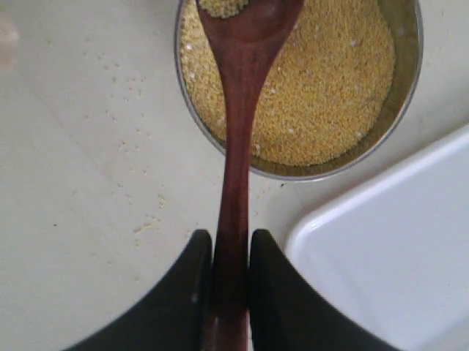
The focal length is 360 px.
If this photo were flipped vertically, which side would the white tray near (383,251) be on, left or right? Right.
From which side should air be blown at the white tray near (383,251) to move it away from the photo's middle, right or left? Left.
